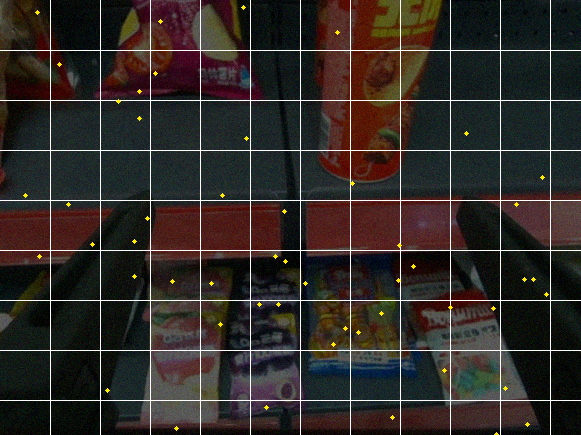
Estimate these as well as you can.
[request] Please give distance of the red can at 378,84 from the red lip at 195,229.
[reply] Approximately 15.3 centimetres
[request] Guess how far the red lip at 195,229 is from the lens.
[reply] Approximately 27.5 centimetres
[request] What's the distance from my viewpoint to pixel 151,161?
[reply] Approximately 31.1 centimetres
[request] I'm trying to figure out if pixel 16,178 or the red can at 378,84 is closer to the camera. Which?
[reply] The red can at 378,84
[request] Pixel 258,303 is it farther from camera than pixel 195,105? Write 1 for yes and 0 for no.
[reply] 1
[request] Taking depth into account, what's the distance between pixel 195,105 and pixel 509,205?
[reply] Approximately 28.4 centimetres
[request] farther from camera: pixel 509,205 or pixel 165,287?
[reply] Pixel 165,287
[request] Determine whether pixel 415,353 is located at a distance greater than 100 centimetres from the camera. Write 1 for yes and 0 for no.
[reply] 0
